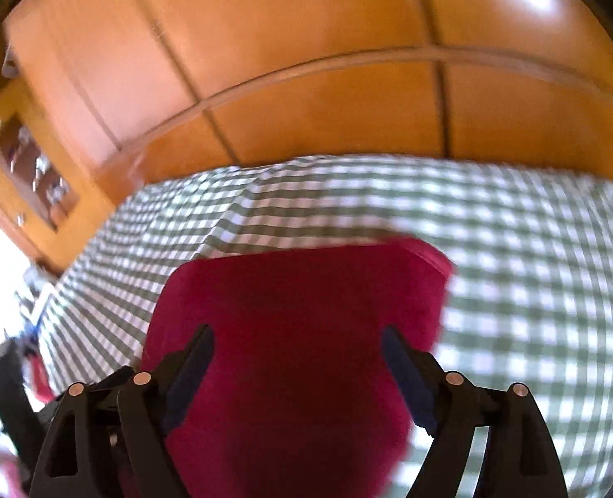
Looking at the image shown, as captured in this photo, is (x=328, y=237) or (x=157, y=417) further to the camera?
(x=328, y=237)

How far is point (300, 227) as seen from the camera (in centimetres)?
27.7

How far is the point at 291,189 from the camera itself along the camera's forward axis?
0.322m

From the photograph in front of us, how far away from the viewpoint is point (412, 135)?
0.318 meters

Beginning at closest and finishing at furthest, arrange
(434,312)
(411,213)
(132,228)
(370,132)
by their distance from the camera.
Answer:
1. (434,312)
2. (411,213)
3. (370,132)
4. (132,228)

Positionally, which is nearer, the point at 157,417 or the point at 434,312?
the point at 157,417

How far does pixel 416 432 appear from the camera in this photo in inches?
4.83

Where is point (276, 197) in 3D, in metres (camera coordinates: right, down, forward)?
(-0.039, -0.066, 0.322)

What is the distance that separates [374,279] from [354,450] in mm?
122

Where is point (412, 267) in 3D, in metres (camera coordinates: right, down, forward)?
(0.081, 0.013, 0.183)

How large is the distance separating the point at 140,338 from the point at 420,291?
0.323 meters

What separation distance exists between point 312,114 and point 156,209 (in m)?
0.364

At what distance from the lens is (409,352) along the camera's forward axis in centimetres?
8.8

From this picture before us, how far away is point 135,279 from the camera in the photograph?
35.0 cm

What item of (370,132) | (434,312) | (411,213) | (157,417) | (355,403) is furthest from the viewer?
(370,132)

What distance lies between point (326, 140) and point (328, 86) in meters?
0.093

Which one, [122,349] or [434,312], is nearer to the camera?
[434,312]

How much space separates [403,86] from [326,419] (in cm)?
36.2

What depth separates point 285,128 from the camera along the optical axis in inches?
15.23

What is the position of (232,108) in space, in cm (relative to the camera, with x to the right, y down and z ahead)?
(-12.5, -24.4, 37.9)

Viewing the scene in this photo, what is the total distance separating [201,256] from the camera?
0.956 feet

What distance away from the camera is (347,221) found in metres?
0.257

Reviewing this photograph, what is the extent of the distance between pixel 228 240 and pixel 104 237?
0.464 m
